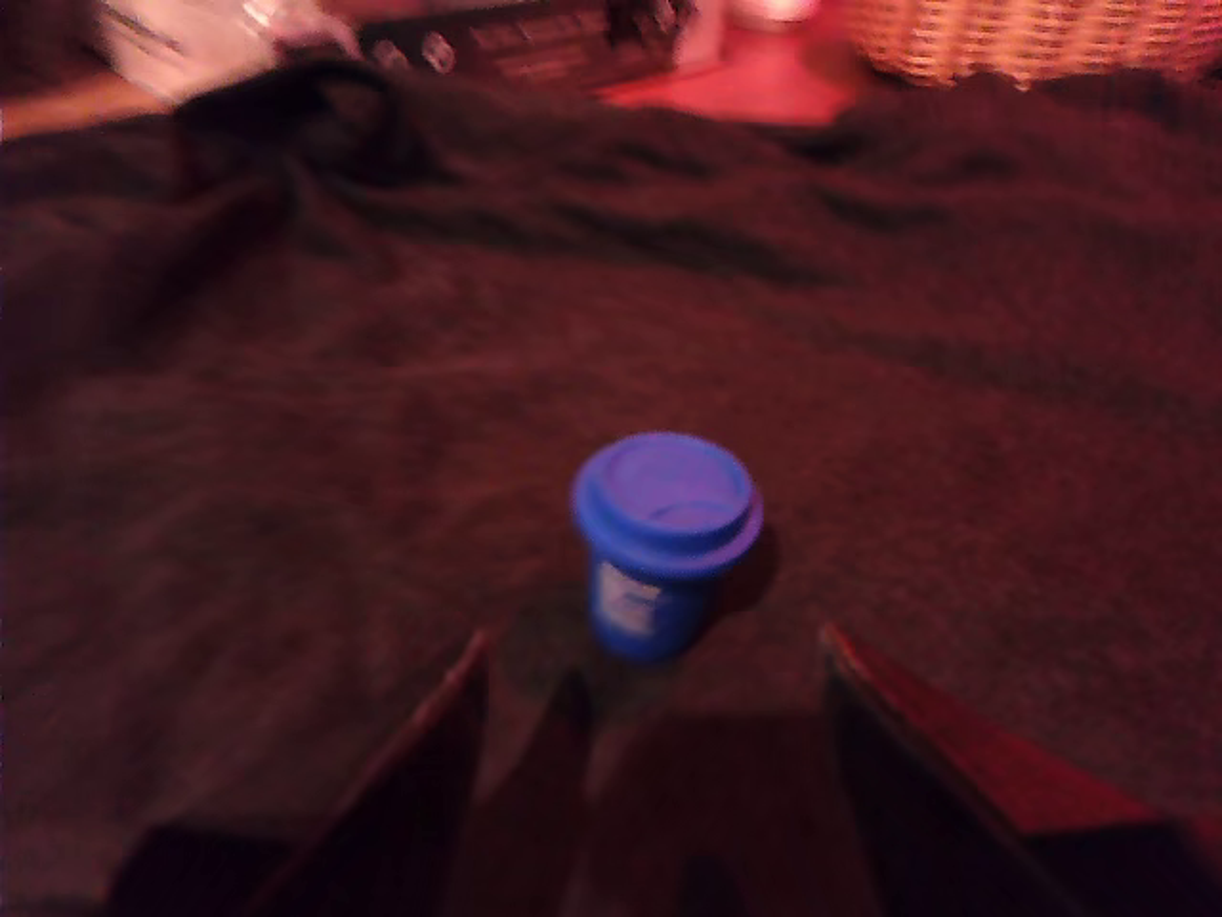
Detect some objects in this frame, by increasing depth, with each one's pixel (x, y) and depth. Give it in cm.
1. blue toy cup: [661, 516]; 15.4 cm
2. dark cloth: [308, 373]; 24.3 cm
3. black box: [579, 44]; 44.0 cm

